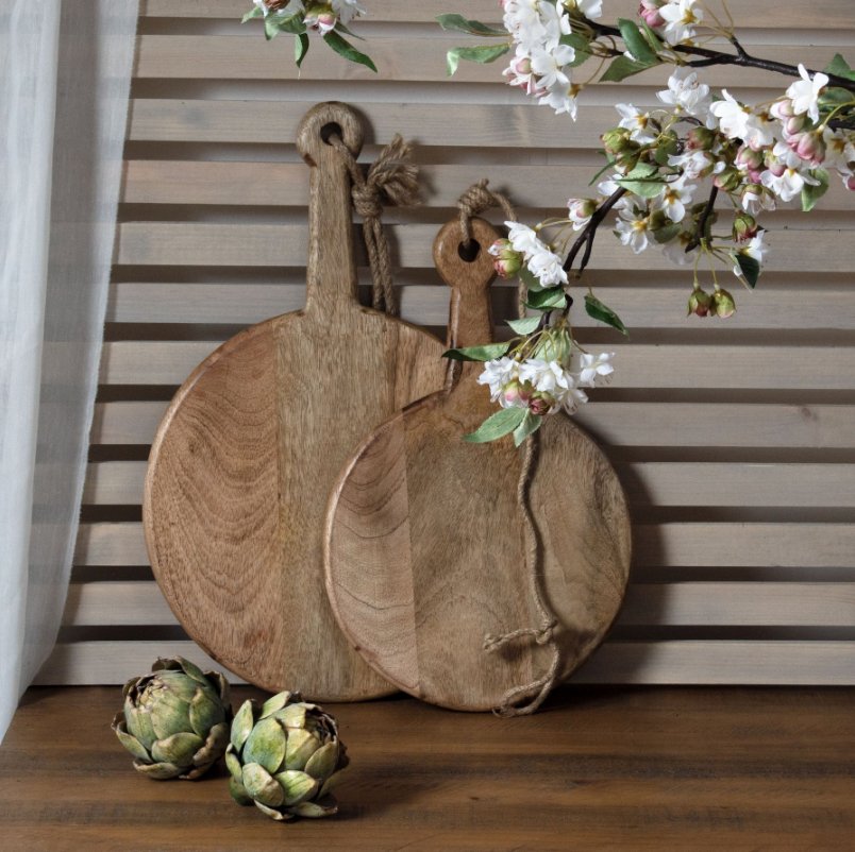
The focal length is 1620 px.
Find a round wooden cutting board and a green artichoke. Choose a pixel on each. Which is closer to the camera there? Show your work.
Round wooden cutting board: pixel (280, 456), depth ≈ 123.3 cm
Green artichoke: pixel (285, 757), depth ≈ 104.9 cm
Comparison: 104.9 < 123.3
Closer: green artichoke
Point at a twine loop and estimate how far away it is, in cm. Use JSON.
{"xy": [370, 206], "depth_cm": 123.0}
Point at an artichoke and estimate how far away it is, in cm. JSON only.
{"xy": [174, 719], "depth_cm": 109.4}
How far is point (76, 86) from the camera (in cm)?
119.6
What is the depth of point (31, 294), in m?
1.159
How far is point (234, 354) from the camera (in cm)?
122.4
